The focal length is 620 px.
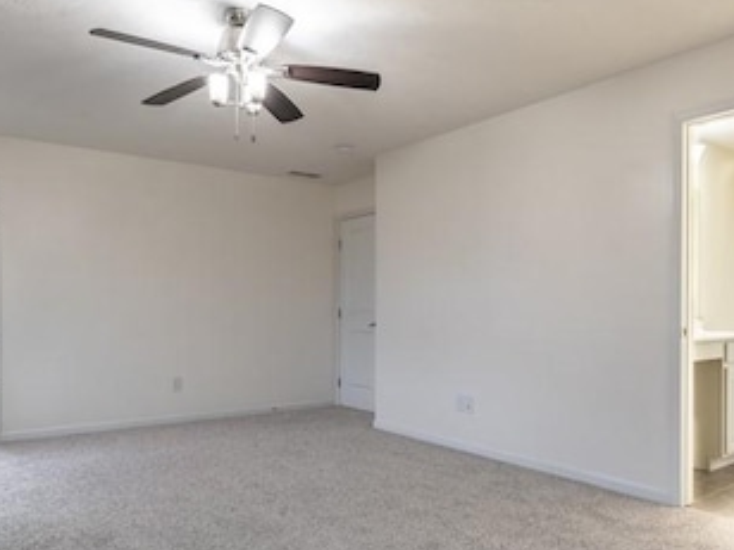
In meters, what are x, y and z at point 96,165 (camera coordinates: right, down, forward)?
(-2.30, -0.93, 5.52)

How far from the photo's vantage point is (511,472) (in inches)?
153

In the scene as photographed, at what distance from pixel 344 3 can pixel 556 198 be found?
186 centimetres

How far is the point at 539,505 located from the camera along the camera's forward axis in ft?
10.6

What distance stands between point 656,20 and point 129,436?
4.72 meters

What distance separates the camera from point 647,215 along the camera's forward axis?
3.36 meters

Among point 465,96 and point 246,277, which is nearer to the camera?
point 465,96

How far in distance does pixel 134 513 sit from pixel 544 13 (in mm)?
3161

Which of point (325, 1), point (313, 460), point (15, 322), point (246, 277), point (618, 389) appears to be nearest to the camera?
point (325, 1)

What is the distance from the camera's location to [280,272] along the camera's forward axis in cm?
645

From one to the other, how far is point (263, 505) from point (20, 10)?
2640 millimetres

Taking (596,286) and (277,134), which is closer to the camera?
(596,286)

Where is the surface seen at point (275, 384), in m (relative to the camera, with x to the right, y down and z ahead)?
(-0.91, 1.12, 6.36)

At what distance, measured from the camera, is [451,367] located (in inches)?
184

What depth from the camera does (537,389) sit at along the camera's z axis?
13.0 ft

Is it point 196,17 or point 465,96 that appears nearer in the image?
point 196,17

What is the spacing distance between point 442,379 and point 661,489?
186 cm

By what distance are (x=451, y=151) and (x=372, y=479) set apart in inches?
97.2

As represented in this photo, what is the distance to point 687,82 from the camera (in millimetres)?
3209

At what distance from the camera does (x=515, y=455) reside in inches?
161

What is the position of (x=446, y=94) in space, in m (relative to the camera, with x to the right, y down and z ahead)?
(0.52, -1.14, 3.92)

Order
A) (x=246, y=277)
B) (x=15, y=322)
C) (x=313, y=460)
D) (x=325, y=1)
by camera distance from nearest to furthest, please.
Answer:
(x=325, y=1) < (x=313, y=460) < (x=15, y=322) < (x=246, y=277)

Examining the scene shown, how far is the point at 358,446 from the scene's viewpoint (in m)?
4.67
